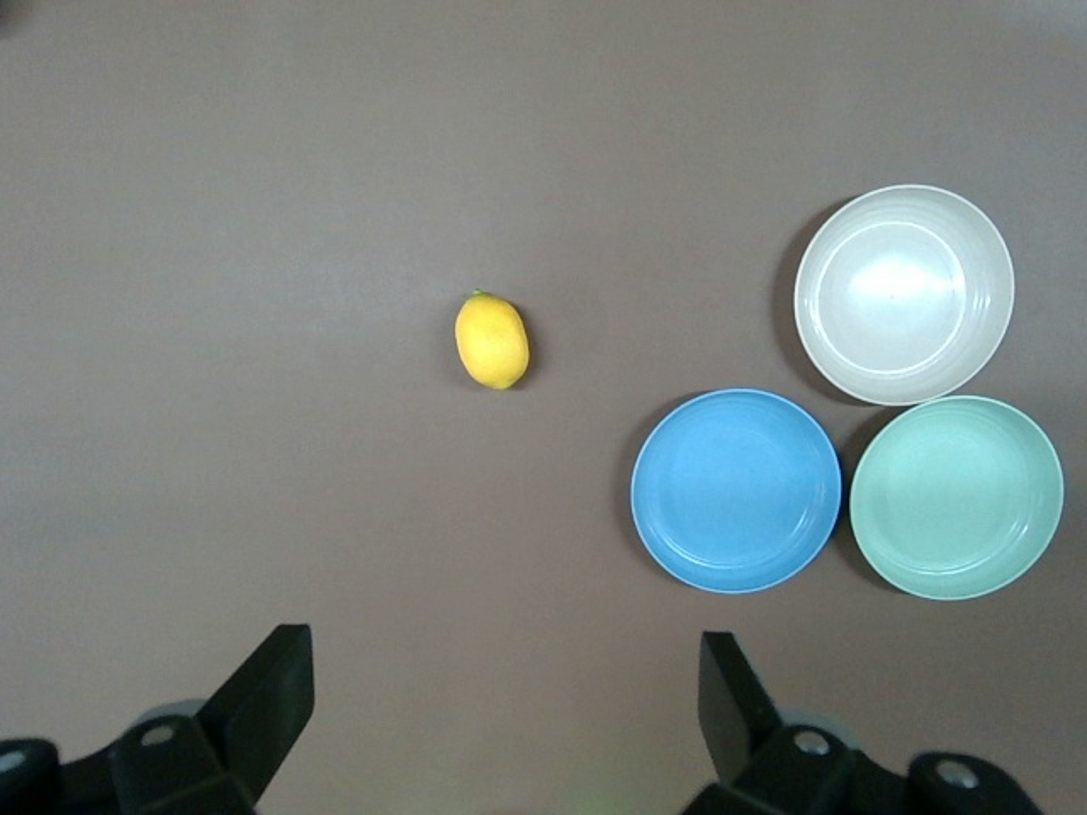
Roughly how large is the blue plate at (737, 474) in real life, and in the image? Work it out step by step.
True size ≈ 19.5 cm
Edge pixels: (632, 490), (841, 490)
Size in the image = 841 - 632 = 209 px
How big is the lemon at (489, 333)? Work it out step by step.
True size ≈ 9.2 cm
Edge pixels: (479, 290), (504, 389)
Size in the image = √((504 - 479)² + (389 - 290)²) = 102 px
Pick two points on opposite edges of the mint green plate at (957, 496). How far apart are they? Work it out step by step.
True size ≈ 19.4 cm
Edge pixels: (957, 398), (957, 598)
Size in the image = 598 - 398 = 200 px
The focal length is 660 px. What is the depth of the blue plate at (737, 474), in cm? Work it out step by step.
Distance = focal length · true size / size in the image = 660 · 19.5 / 209 = 61.6 cm
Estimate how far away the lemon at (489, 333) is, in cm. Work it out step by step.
Distance = focal length · true size / size in the image = 660 · 9.2 / 102 = 59.5 cm
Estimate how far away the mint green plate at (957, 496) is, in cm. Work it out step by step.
Distance = focal length · true size / size in the image = 660 · 19.4 / 200 = 64.0 cm
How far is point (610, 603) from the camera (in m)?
0.66
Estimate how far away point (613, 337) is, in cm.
63.0
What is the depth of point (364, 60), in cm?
60.4
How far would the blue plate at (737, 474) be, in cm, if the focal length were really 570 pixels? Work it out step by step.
Distance = focal length · true size / size in the image = 570 · 19.5 / 209 = 53.2 cm
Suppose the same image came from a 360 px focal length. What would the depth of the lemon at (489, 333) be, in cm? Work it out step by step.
Distance = focal length · true size / size in the image = 360 · 9.2 / 102 = 32.5 cm
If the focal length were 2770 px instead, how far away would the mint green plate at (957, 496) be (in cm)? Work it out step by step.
Distance = focal length · true size / size in the image = 2770 · 19.4 / 200 = 268.7 cm
